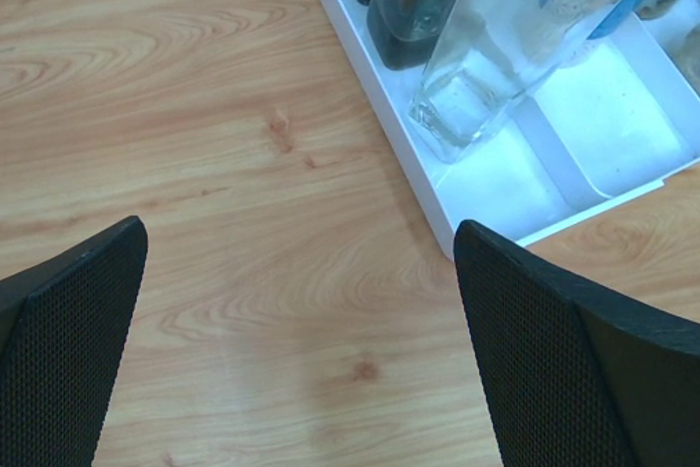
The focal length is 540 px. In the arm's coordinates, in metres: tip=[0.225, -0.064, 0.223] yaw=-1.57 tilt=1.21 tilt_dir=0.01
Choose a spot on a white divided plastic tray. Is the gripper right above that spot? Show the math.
White divided plastic tray: at (617, 120)
Going straight down, the gripper lands at: (310, 303)
Error right in the image ≈ 0.220 m
Error up in the image ≈ 0.128 m
Image right, in the arm's axes = (cos(yaw), sin(yaw)) = (cos(-1.57), sin(-1.57)) = (0.001, -1.000)
Image up, in the arm's axes = (-sin(yaw), cos(yaw)) = (1.000, 0.001)
Move = error right · image right + error up · image up = 0.220 · (0.001, -1.000) + 0.128 · (1.000, 0.001) = (0.128, -0.220) m
Target = tip + move = (0.225, -0.064) + (0.128, -0.220) = (0.353, -0.284) m
Distance to move = √(0.128² + (-0.220)²) = 0.255 m
Lined up (within 0.02 m)? 0.255 ≥ 0.02, so no
